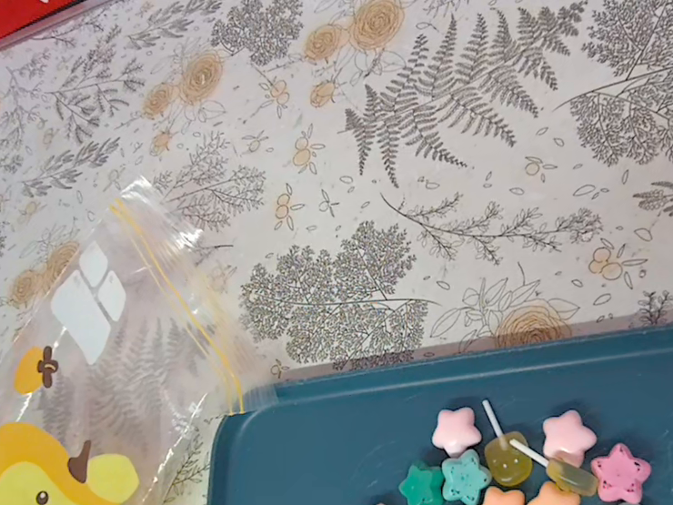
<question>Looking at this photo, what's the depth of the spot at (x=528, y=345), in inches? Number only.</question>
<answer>11.3</answer>
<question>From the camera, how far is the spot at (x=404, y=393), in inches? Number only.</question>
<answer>12.5</answer>
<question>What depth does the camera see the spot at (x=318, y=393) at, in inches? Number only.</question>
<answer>13.5</answer>
